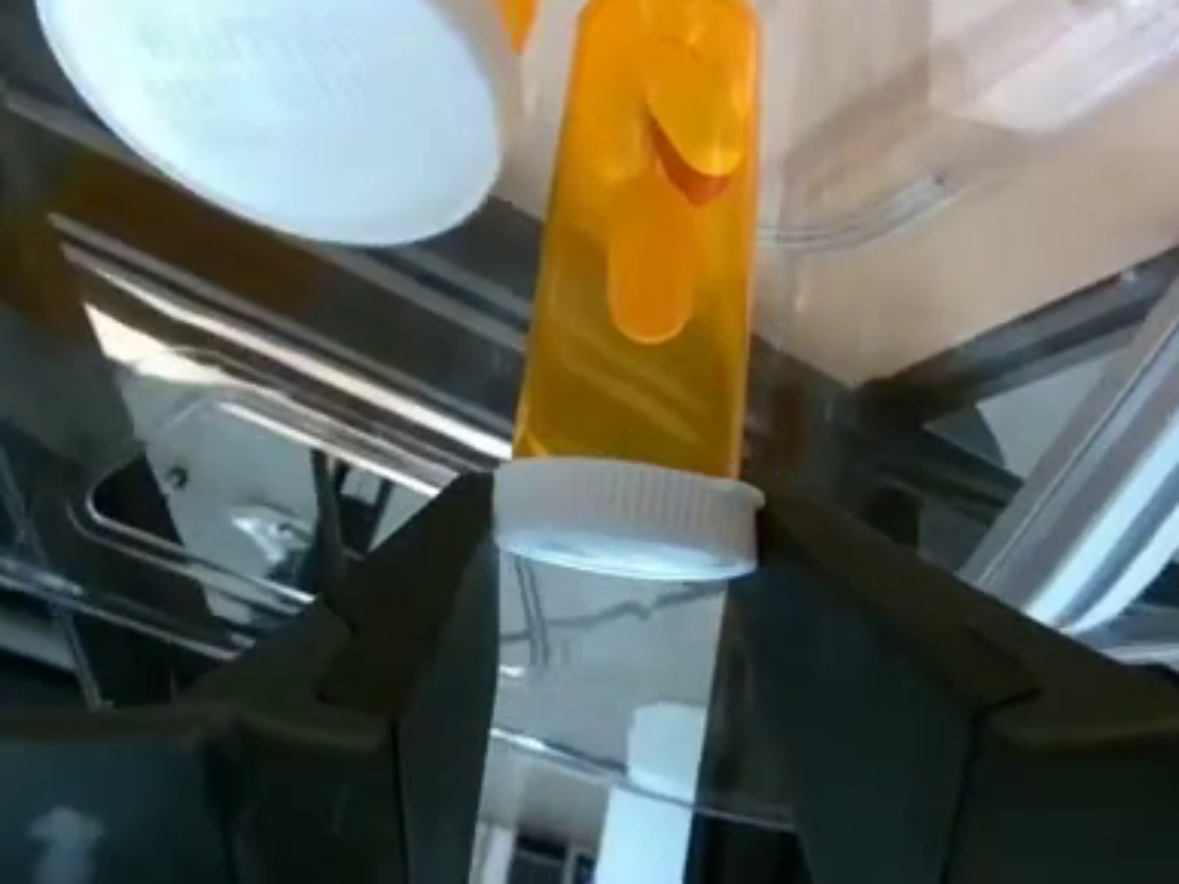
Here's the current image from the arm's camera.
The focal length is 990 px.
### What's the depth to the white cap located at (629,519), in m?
Roughly 0.087 metres.

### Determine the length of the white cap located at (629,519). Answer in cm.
About 2.4 centimetres, I think.

